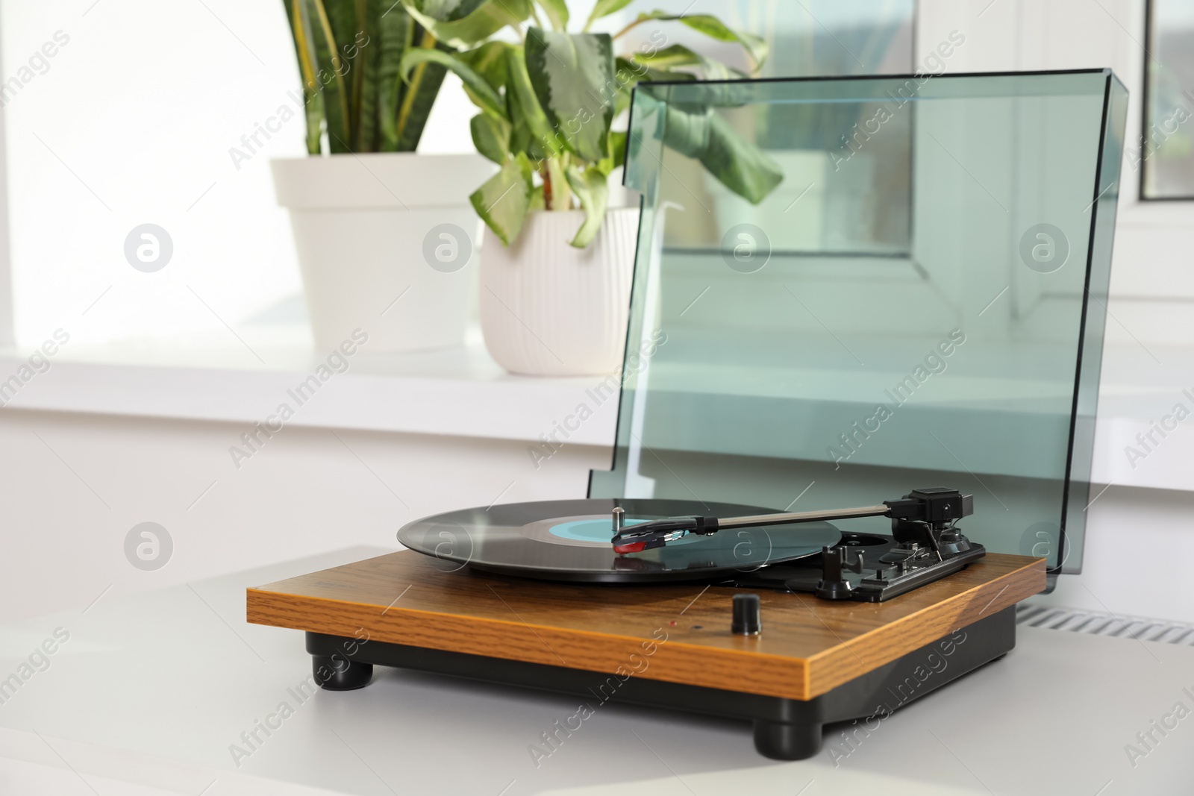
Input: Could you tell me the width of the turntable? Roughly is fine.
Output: 47 centimetres
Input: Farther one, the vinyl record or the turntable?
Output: The turntable
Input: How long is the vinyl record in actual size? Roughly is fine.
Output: 28 centimetres
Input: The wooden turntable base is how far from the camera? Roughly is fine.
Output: 111 centimetres
